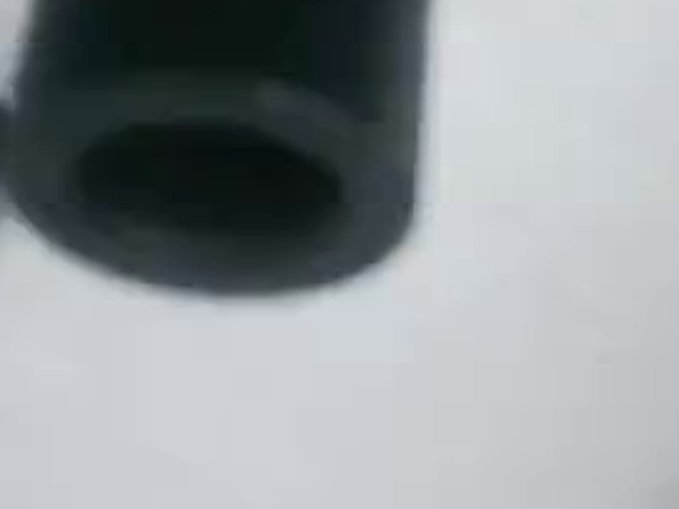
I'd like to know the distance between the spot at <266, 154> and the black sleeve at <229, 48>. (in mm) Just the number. 20
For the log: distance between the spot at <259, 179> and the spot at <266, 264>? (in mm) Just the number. 8
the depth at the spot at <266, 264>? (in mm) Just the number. 115
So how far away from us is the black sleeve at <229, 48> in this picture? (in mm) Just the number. 95
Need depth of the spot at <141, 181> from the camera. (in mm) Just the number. 118
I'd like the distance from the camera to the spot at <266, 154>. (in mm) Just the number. 114
